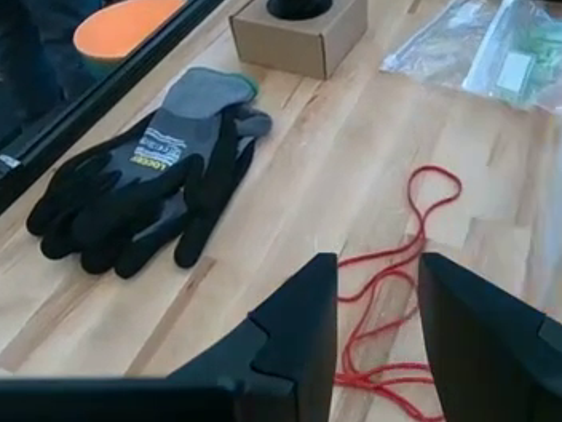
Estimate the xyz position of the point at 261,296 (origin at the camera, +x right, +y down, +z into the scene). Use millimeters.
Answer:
(-13, 58, 360)

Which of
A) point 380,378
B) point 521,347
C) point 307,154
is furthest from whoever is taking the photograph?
point 307,154

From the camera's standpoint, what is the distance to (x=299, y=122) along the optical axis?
47.5cm

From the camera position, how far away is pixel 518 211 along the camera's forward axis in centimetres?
37.2

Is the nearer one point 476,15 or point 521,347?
point 521,347

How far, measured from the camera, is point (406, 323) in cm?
32.9

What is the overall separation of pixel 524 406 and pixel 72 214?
1.245 ft

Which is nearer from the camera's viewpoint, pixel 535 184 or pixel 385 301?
pixel 385 301

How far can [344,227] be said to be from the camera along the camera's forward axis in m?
0.387

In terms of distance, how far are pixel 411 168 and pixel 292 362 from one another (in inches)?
14.71

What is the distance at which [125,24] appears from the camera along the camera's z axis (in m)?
0.727

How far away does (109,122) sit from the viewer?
1.672 ft

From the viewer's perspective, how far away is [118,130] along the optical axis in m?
0.500

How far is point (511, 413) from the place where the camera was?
0.206ft

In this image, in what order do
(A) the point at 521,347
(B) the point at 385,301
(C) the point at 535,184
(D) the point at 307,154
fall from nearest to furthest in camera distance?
(A) the point at 521,347, (B) the point at 385,301, (C) the point at 535,184, (D) the point at 307,154

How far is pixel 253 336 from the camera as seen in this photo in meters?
0.070

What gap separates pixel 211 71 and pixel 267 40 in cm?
6.3

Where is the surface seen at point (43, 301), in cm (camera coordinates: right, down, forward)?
(-16.6, 6.3, 38.5)

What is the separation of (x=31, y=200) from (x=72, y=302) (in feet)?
0.393

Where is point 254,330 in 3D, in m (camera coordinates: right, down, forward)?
(-0.003, 0.016, 0.071)

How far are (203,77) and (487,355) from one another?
46.4 centimetres

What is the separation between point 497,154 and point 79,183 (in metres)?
0.338

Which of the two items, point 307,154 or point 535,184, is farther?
point 307,154
